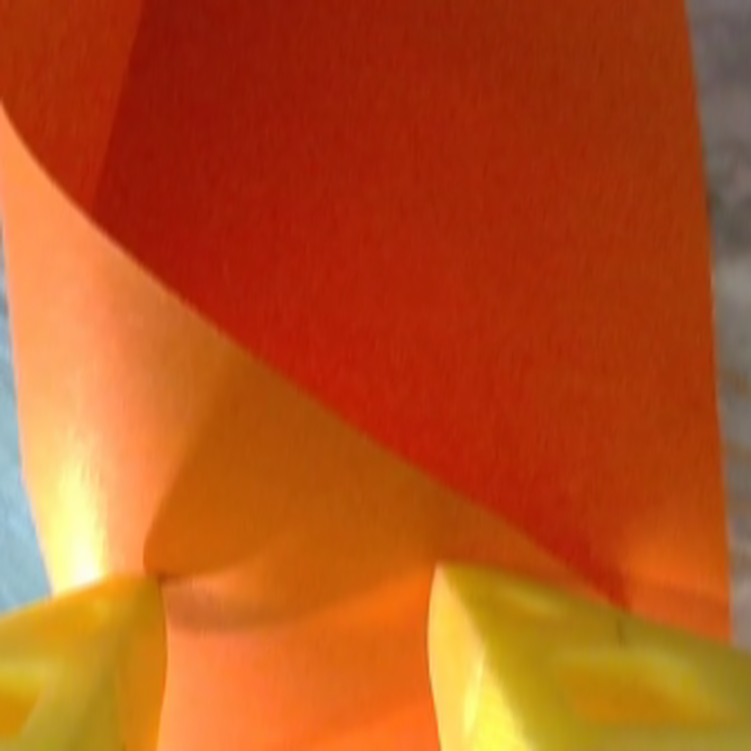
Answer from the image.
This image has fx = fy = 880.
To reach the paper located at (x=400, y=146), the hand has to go right.
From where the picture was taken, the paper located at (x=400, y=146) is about 108 mm away.
